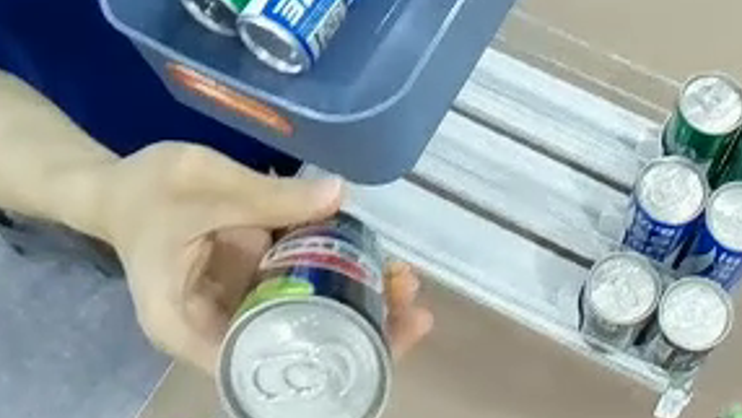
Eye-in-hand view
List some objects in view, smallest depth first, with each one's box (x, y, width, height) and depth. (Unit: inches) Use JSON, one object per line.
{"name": "silver can", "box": [643, 278, 89, 96], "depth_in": 24.4}
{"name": "silver can", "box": [581, 252, 78, 96], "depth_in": 24.8}
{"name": "blue soda can", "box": [623, 156, 83, 109], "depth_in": 25.2}

